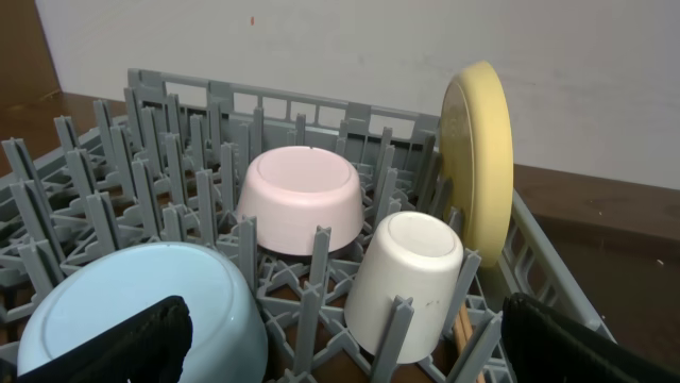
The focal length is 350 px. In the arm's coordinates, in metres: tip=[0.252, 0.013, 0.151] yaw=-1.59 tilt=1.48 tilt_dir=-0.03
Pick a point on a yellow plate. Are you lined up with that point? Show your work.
Yellow plate: at (475, 144)
Going straight down, the gripper lands: below the image
Error right in the image ~ 0.101 m
Error up in the image ~ 0.170 m
Image right, in the arm's axes = (cos(yaw), sin(yaw)) = (cos(-1.59), sin(-1.59)) = (-0.019, -1.000)
Image up, in the arm's axes = (-sin(yaw), cos(yaw)) = (1.000, -0.019)
Move = error right * image right + error up * image up = 0.101 * (-0.019, -1.000) + 0.170 * (1.000, -0.019) = (0.168, -0.104) m
Target = tip + move = (0.252, 0.013) + (0.168, -0.104) = (0.420, -0.091) m
Length of the move = sqrt(0.168**2 + (-0.104)**2) = 0.198 m
Lined up (within 0.02 m)? 0.198 >= 0.02, so no
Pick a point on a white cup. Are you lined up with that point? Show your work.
White cup: at (409, 269)
Going straight down, the gripper lands: below the image
Error right in the image ~ 0.053 m
Error up in the image ~ 0.093 m
Image right, in the arm's axes = (cos(yaw), sin(yaw)) = (cos(-1.59), sin(-1.59)) = (-0.019, -1.000)
Image up, in the arm's axes = (-sin(yaw), cos(yaw)) = (1.000, -0.019)
Move = error right * image right + error up * image up = 0.053 * (-0.019, -1.000) + 0.093 * (1.000, -0.019) = (0.092, -0.055) m
Target = tip + move = (0.252, 0.013) + (0.092, -0.055) = (0.344, -0.042) m
Length of the move = sqrt(0.092**2 + (-0.055)**2) = 0.107 m
Lined up (within 0.02 m)? 0.107 >= 0.02, so no
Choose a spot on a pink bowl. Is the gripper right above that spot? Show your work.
Pink bowl: at (301, 193)
Going straight down, the gripper lands: below the image
Error right in the image ~ -0.022 m
Error up in the image ~ 0.184 m
Image right, in the arm's axes = (cos(yaw), sin(yaw)) = (cos(-1.59), sin(-1.59)) = (-0.019, -1.000)
Image up, in the arm's axes = (-sin(yaw), cos(yaw)) = (1.000, -0.019)
Move = error right * image right + error up * image up = -0.022 * (-0.019, -1.000) + 0.184 * (1.000, -0.019) = (0.184, 0.019) m
Target = tip + move = (0.252, 0.013) + (0.184, 0.019) = (0.436, 0.032) m
Length of the move = sqrt(0.184**2 + 0.019**2) = 0.185 m
Lined up (within 0.02 m)? 0.185 >= 0.02, so no
